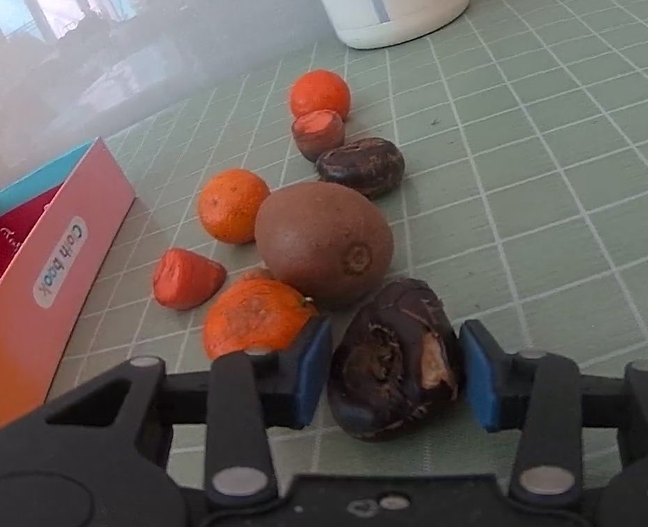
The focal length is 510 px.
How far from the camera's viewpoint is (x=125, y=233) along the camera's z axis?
1.163 ft

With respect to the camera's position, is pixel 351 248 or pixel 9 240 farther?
pixel 9 240

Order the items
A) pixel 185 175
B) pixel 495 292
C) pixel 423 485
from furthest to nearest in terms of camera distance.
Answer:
pixel 185 175 > pixel 495 292 > pixel 423 485

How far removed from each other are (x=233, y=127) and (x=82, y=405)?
14.20 inches

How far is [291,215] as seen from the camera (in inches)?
7.45

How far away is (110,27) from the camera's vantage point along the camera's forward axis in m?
0.53

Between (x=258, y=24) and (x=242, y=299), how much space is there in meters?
0.44

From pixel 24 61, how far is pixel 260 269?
0.55 m

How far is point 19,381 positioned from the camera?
234 mm

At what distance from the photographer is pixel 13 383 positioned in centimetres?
23.0

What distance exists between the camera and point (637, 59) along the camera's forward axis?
0.24 m

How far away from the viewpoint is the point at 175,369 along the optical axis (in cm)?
22.2

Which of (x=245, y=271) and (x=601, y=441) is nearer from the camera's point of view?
(x=601, y=441)

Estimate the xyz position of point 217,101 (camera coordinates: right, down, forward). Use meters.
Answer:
(-0.107, -0.154, 0.485)

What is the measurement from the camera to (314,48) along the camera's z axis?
1.604 ft

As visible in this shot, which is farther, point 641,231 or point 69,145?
point 69,145

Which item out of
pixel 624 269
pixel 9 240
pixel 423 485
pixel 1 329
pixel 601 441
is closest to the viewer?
pixel 423 485

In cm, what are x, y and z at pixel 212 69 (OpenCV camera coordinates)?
(-13.2, -21.7, 55.8)

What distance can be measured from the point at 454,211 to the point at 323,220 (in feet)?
0.22

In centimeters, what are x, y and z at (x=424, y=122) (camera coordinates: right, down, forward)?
(5.7, -8.1, 28.7)

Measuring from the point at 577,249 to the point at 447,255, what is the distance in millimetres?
52

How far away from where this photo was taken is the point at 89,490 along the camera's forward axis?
5.6 cm

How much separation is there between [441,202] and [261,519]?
0.629 feet
